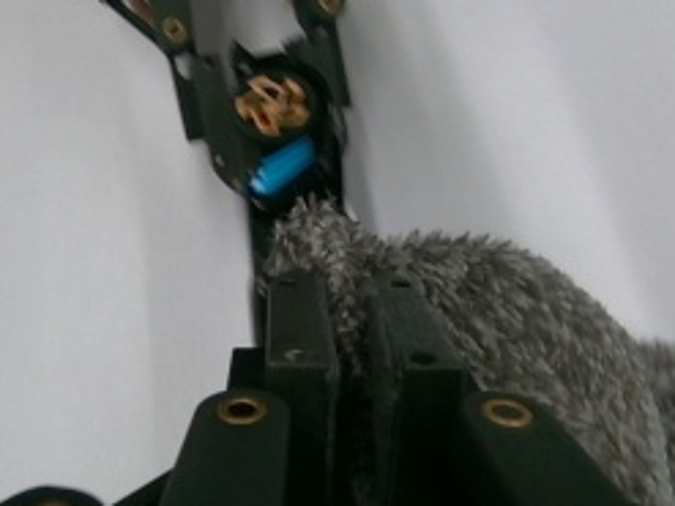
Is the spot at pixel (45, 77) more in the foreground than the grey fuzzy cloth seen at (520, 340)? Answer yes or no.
No
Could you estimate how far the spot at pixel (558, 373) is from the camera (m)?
0.102 meters
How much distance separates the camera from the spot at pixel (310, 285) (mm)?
93 millimeters
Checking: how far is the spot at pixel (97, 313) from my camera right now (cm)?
18.7 centimeters
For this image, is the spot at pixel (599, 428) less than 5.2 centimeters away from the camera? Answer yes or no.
No
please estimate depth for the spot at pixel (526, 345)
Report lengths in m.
0.103 meters
